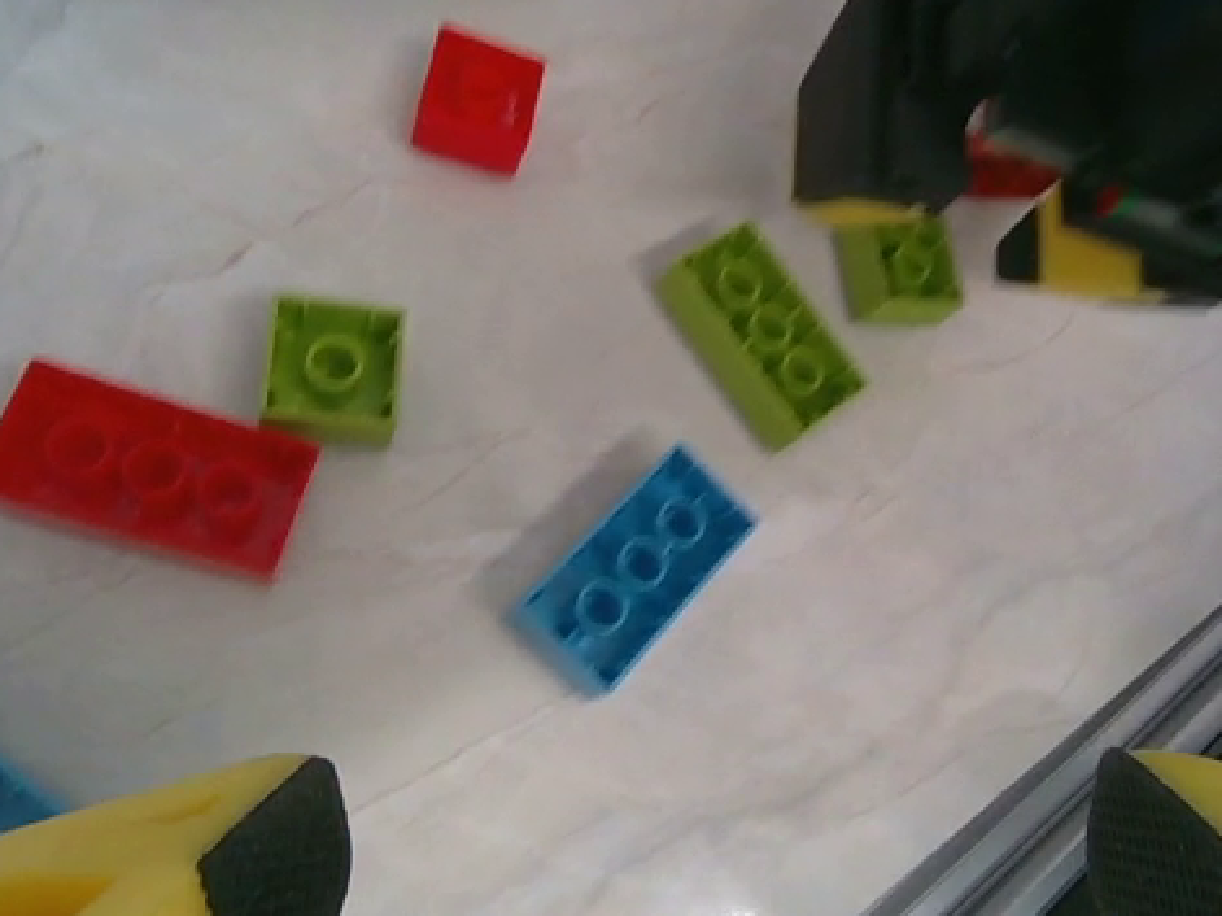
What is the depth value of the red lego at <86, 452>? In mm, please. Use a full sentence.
The red lego at <86, 452> lies at roughly 223 mm from the camera.
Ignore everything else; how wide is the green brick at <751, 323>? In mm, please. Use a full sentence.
The real width of the green brick at <751, 323> is roughly 37 mm.
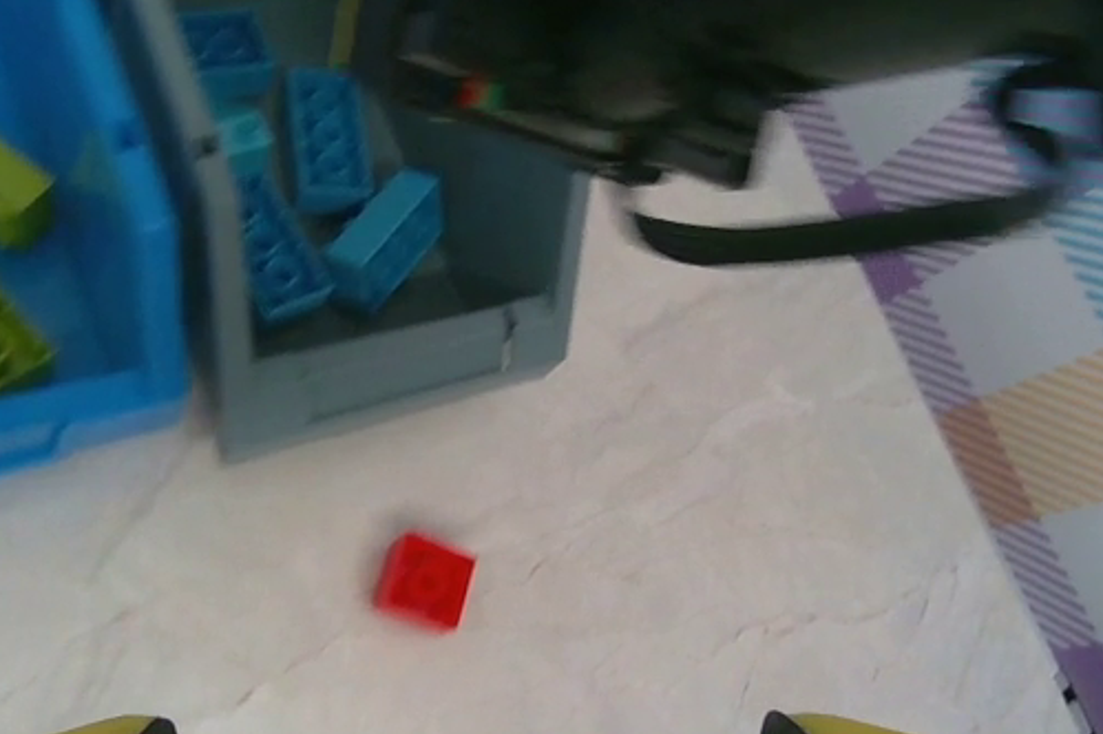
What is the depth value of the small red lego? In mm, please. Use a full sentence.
The small red lego lies at roughly 347 mm from the camera.
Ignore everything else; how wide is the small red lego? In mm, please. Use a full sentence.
The real width of the small red lego is roughly 34 mm.
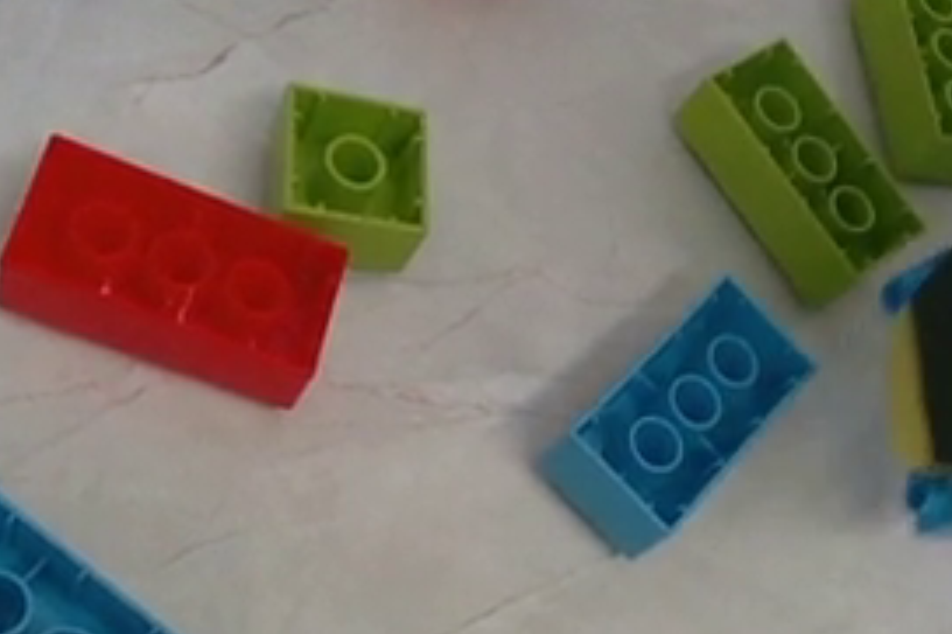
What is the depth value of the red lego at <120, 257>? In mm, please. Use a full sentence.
The red lego at <120, 257> lies at roughly 270 mm from the camera.
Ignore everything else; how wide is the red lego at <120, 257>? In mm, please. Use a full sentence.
The real width of the red lego at <120, 257> is roughly 35 mm.
